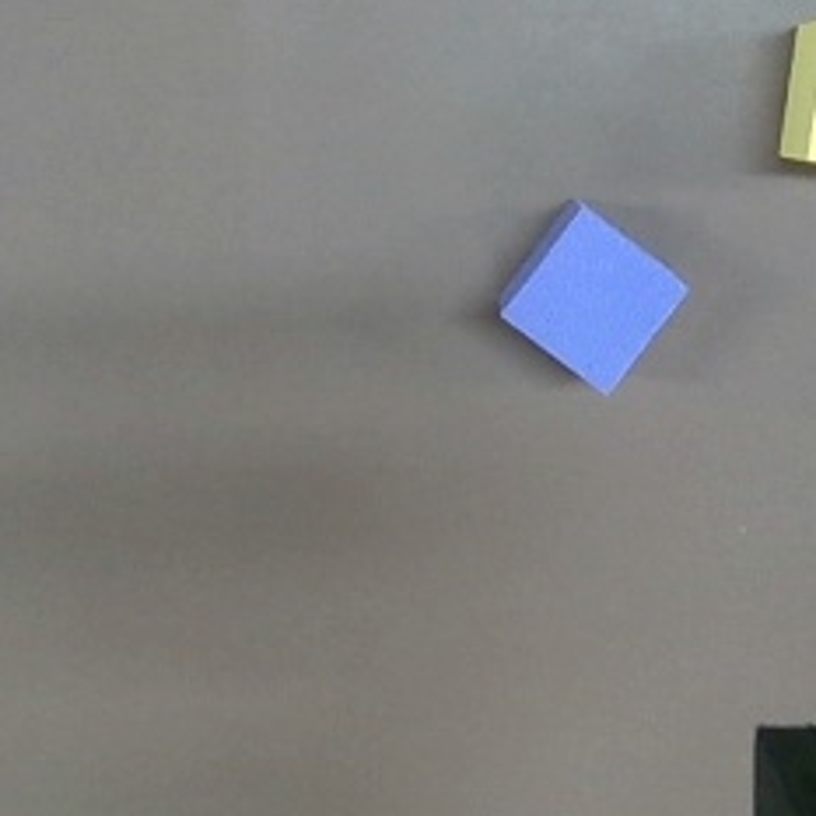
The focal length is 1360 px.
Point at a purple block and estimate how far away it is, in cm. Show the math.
Pixel: (590, 299)
Edge pixels: (533, 254), (651, 342)
Size in the image = √((651 - 533)² + (342 - 254)²) = 147 px
Actual size ≈ 6.4 cm
Depth = focal length × actual size / size in the image = 1360 × 6.4 / 147 = 59.2 cm
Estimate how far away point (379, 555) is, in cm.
67.2
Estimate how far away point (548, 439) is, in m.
0.662
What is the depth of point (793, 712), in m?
0.674
